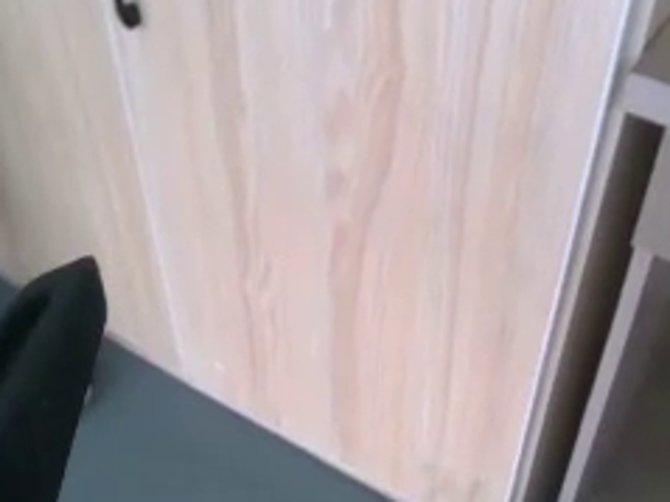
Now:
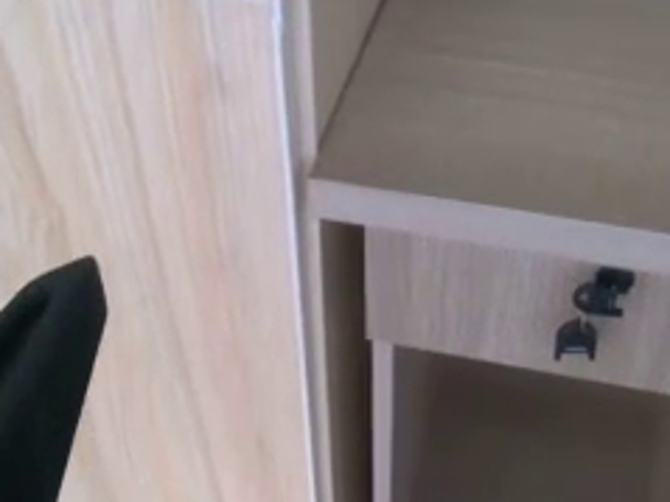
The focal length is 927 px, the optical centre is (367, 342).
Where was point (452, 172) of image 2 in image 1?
out of view
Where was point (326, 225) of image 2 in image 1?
[630, 121]
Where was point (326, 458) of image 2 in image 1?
[556, 357]
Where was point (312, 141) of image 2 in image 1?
[640, 42]
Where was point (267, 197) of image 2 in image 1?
[586, 85]
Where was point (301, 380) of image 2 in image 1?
[560, 270]
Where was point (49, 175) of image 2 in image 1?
[403, 33]
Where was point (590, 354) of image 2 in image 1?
out of view
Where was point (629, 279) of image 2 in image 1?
out of view
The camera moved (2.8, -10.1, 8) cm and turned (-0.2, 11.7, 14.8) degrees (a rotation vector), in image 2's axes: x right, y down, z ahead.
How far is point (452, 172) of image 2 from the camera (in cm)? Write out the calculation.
Same point in image 1: out of view, so can't triangulate
Depth by eye: about 50.6 cm
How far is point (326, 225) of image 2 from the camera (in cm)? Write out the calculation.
Same point in image 1: (630, 121)
Lens distortion: small
Corrected for the turn = (630, 121) rotated by (0.2, -11.7, -14.8) degrees = (373, 90)
Disparity in y = 90 - 225 = -135 px
Pixels from centre = 90 - 342 = -252 px
Depth = (focal length * move down - pixels from centre * move ahead) / disparity = (927 * (-10.1) - (-252) * 8) / (-135) = (-9362.7 - (-2016)) / (-135) = -7346.7 / (-135) = 54.4 cm
